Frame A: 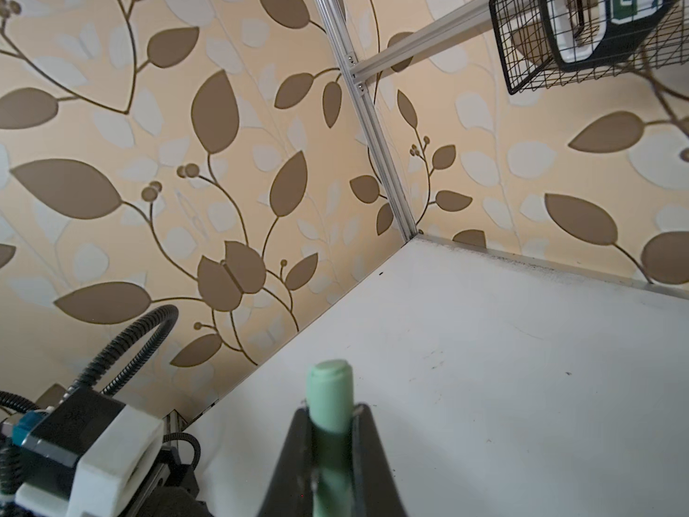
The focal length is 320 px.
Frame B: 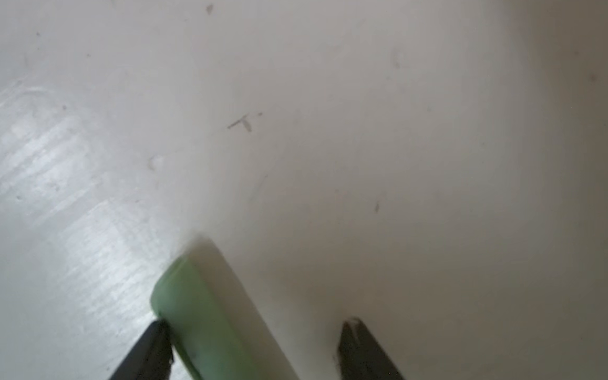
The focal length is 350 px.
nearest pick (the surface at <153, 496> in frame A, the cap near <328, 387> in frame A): the cap near <328, 387> in frame A
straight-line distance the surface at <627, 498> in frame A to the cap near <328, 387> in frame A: 0.400 meters
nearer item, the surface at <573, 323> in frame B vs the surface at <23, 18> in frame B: the surface at <23, 18> in frame B
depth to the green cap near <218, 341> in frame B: 0.099 meters
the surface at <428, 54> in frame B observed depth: 0.091 meters
